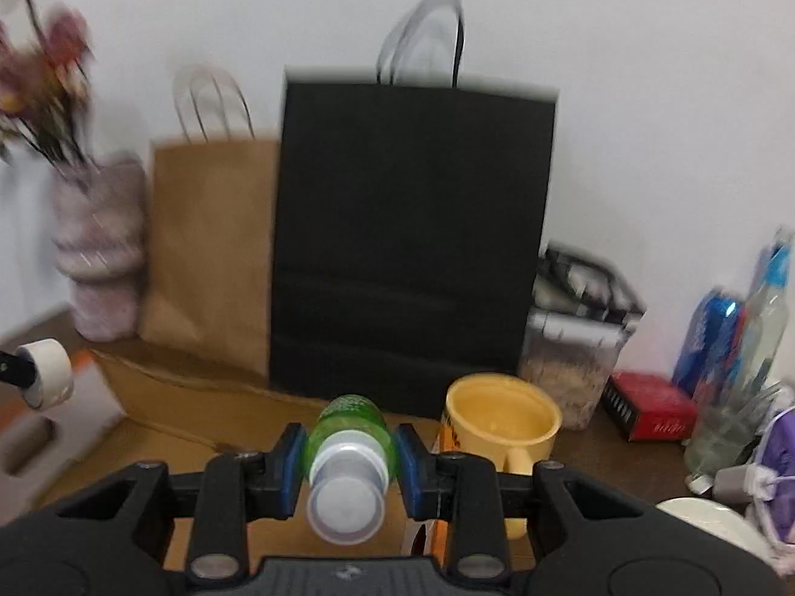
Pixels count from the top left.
Query: how wide the white cap at (x=350, y=471) is (cm)?
Result: 2.0cm
Query: Camera distance of the yellow mug at (x=502, y=419) (cm)?
Result: 37.1cm
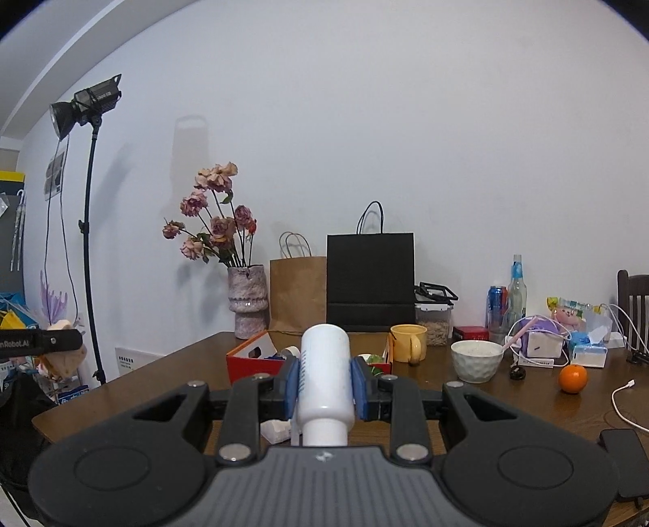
Query: how wide the yellow mug at (x=409, y=337) is (cm)?
Result: 8.1cm
Query: Camera distance of the white cylindrical bottle at (x=325, y=403) (cm)?
Result: 10.9cm
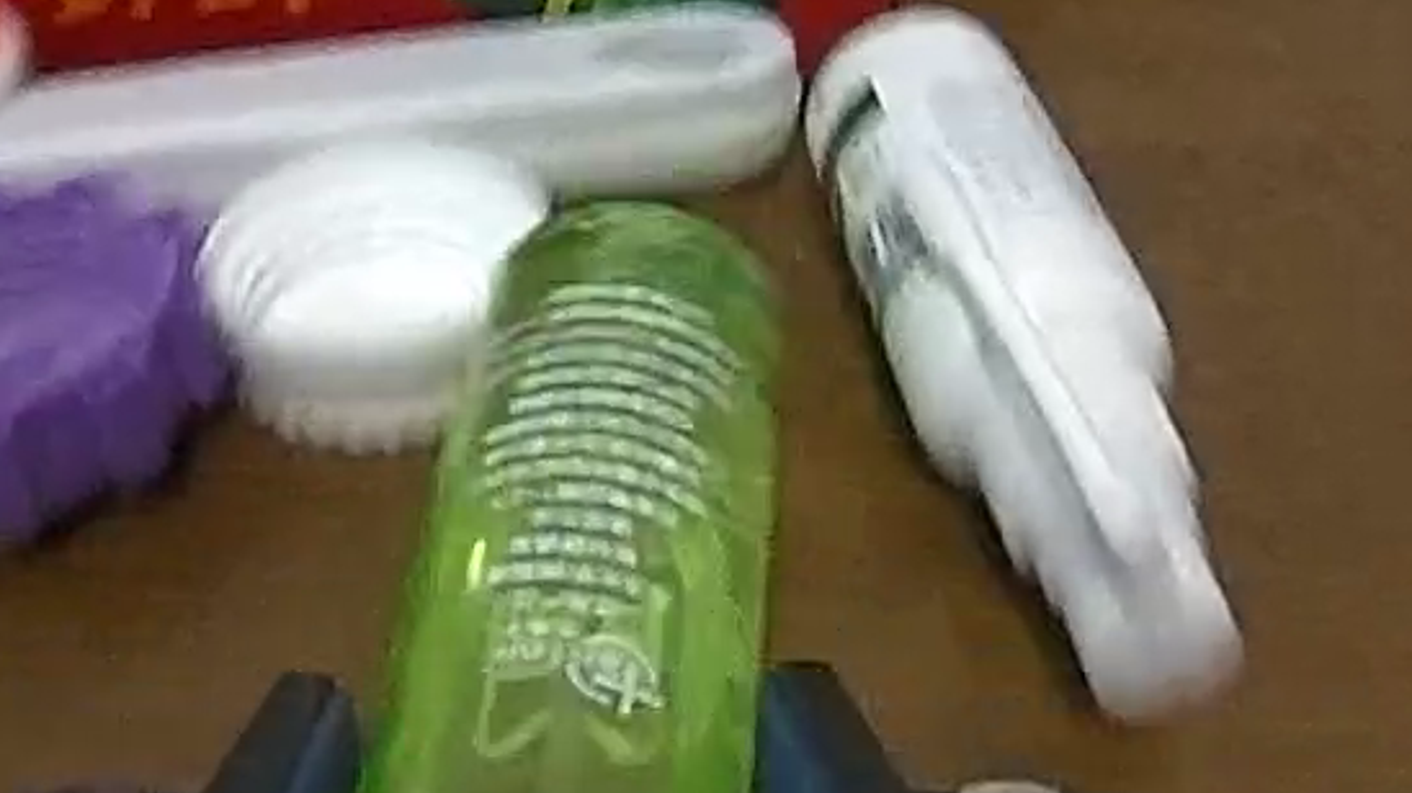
Query: how wide the white bottle at (x=1029, y=354) is (cm)?
Result: 2.8cm
Query: Camera distance of the white bottle at (x=1029, y=354) (cm)?
Result: 18.7cm
